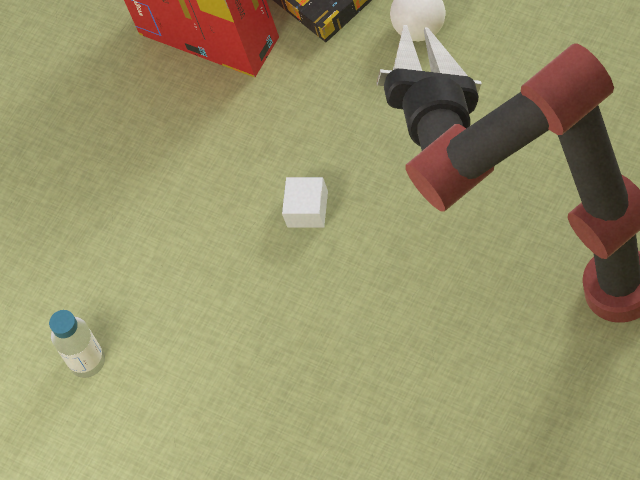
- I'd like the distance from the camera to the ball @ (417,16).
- Its depth is about 9.1 feet.
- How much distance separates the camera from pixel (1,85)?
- It's about 9.5 feet away.
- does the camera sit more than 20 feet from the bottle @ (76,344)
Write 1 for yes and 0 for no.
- 0
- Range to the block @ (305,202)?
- Somewhere near 8.9 feet.
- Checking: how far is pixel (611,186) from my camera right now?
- Somewhere near 7.8 feet.
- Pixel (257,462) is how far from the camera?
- Pixel (257,462) sits about 8.6 feet away.
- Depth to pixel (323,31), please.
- Around 9.3 feet.
